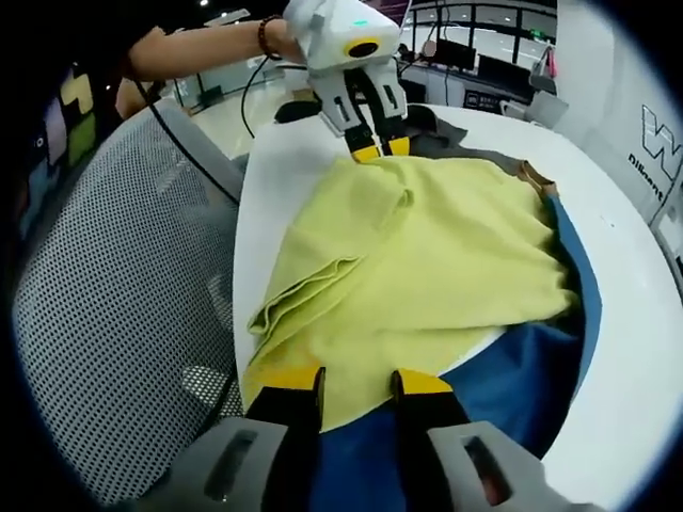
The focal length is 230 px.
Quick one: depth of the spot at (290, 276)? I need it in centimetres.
13.7cm.
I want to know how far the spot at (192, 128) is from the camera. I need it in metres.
0.168m.
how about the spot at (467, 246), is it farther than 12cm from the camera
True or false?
True.
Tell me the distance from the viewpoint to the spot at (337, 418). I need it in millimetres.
101mm.
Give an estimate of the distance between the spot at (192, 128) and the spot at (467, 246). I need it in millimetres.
307mm.
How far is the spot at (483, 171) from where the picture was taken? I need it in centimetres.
20.2cm.
